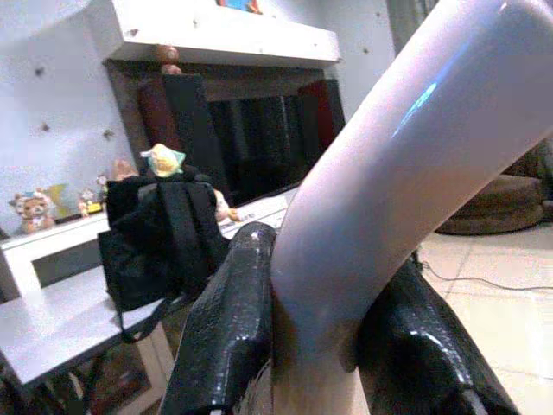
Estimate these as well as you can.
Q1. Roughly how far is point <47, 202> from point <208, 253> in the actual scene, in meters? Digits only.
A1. 1.045

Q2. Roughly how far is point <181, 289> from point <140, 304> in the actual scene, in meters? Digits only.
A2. 0.093

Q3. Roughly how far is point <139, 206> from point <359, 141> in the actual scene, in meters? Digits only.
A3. 0.676

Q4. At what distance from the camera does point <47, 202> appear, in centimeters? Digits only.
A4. 138.7

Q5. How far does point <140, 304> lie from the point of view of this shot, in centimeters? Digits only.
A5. 72.1

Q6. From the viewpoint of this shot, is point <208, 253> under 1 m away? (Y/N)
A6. Y

